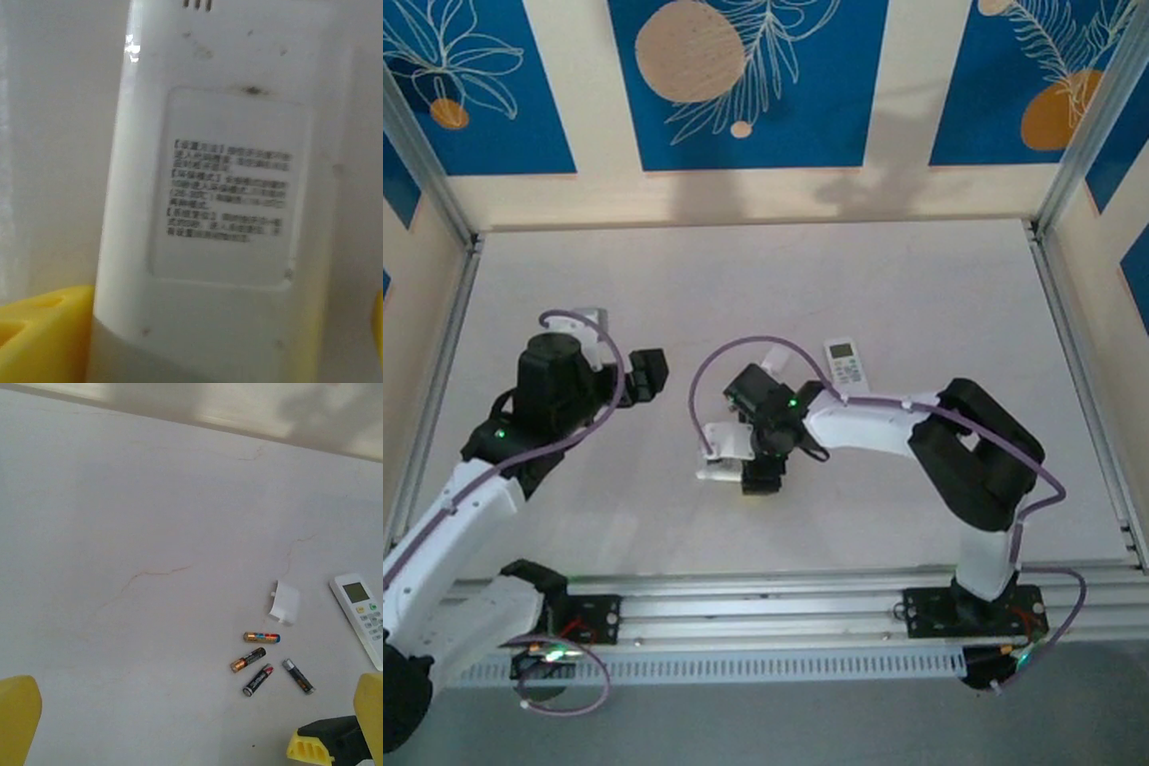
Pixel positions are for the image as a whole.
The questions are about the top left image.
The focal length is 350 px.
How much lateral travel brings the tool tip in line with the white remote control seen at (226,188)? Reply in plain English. From here, 0.3 cm left.
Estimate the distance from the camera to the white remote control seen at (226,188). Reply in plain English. 7.8 cm from the camera.
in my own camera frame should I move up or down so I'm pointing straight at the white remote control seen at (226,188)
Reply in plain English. Up, in the camera frame.
